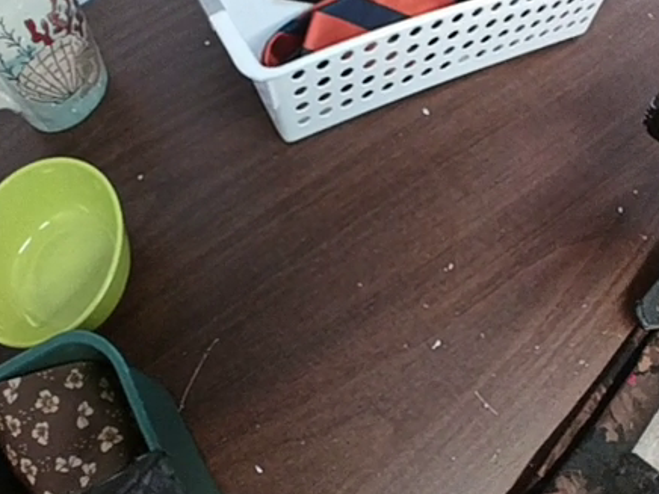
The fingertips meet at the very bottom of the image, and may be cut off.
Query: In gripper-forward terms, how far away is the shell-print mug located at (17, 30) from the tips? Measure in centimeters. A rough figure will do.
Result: 19
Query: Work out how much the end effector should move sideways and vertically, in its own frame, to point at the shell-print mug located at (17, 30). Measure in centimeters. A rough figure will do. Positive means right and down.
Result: -22, -10
